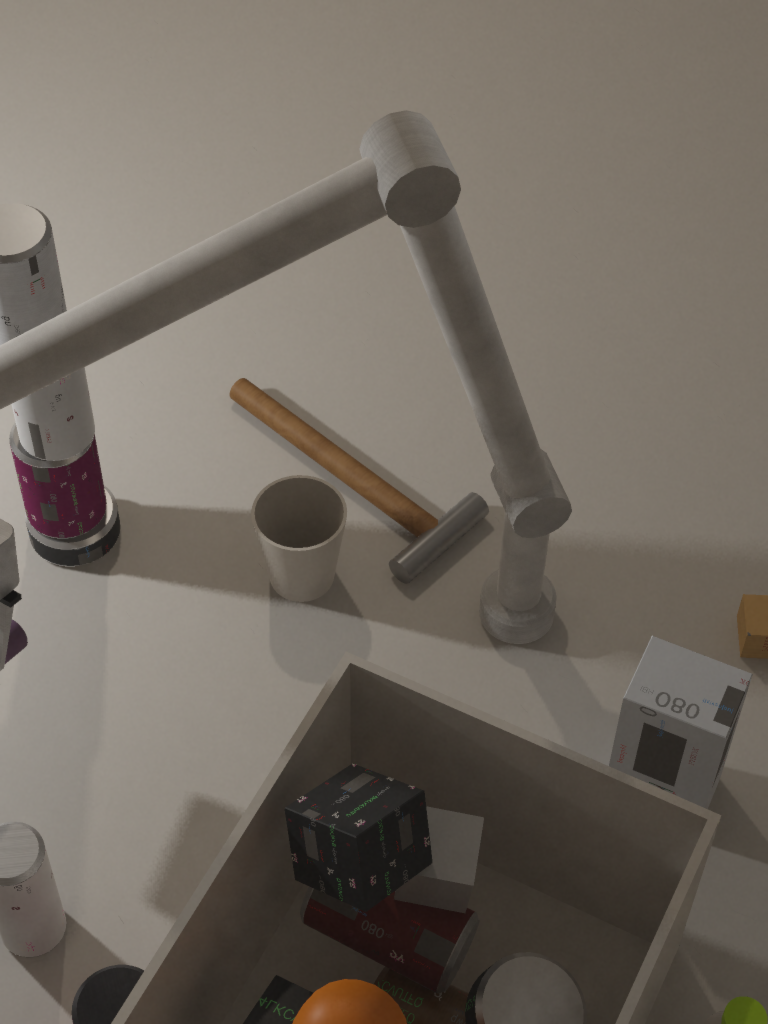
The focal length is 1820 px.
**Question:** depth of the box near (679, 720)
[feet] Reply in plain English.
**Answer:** From where the picture was taken, the box near (679, 720) is about 4.6 feet away.

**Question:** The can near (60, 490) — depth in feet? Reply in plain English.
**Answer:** Looking through the camera, the can near (60, 490) is about 5.2 feet away.

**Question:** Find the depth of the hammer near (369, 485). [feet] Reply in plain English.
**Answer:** In this image, the depth of the hammer near (369, 485) is roughly 5.6 feet.

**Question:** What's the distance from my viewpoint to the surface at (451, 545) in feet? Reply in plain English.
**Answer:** The camera's distance to the surface at (451, 545) comes out to 5.5 feet.

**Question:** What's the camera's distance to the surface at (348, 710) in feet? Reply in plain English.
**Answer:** In this image, the depth of the surface at (348, 710) is roughly 4.6 feet.

